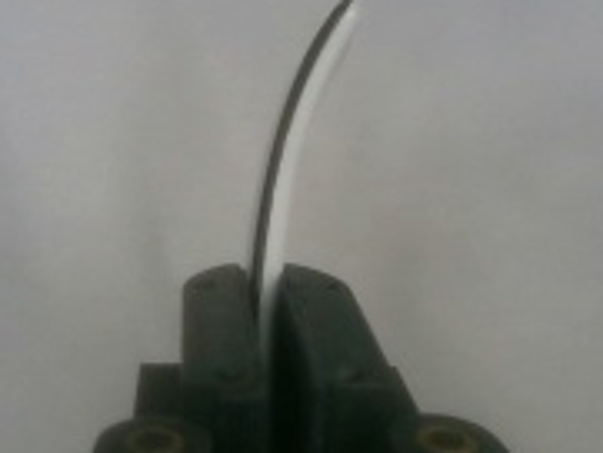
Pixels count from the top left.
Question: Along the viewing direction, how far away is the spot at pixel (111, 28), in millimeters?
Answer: Approximately 168 millimeters

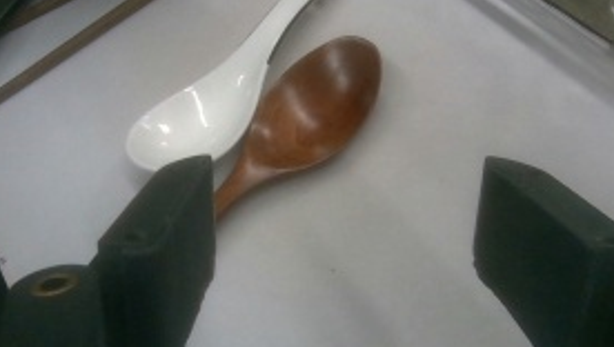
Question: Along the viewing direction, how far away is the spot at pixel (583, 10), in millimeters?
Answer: Approximately 201 millimeters

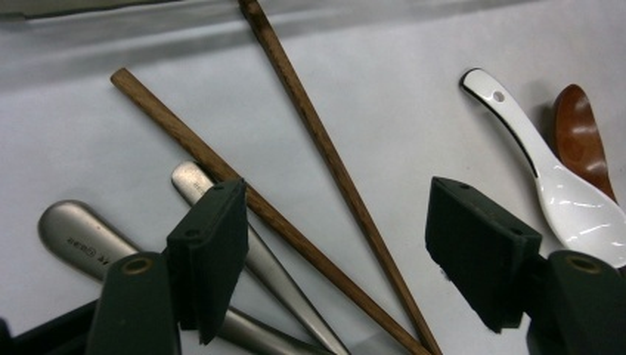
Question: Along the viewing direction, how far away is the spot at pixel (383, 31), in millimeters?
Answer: Approximately 162 millimeters

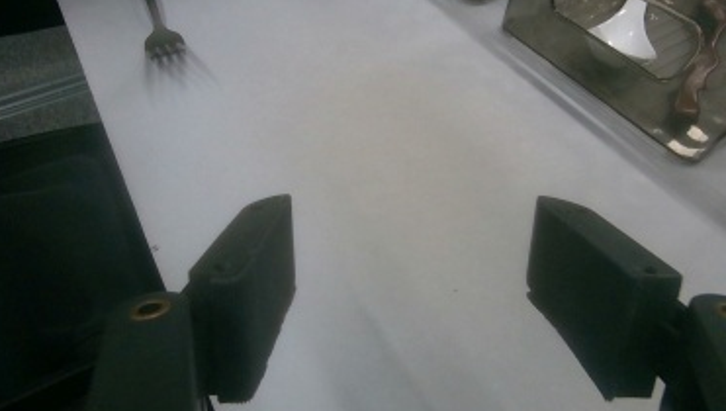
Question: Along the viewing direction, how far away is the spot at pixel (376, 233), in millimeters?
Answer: Approximately 193 millimeters

